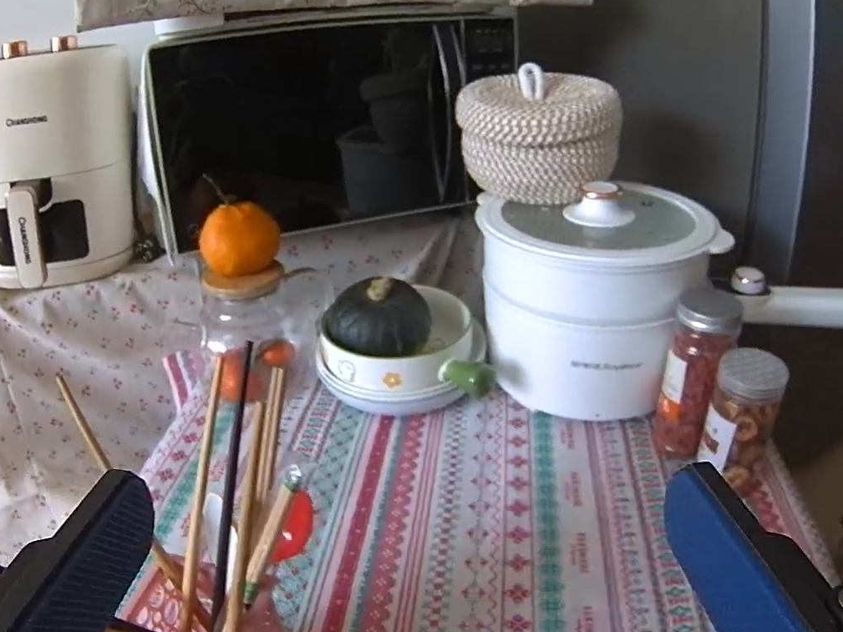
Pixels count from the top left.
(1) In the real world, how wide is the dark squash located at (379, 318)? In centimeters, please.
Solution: 7.9 cm.
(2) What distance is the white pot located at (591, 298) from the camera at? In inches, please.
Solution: 19.8 in.
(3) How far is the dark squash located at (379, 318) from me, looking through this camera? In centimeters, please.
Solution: 58.7 cm.
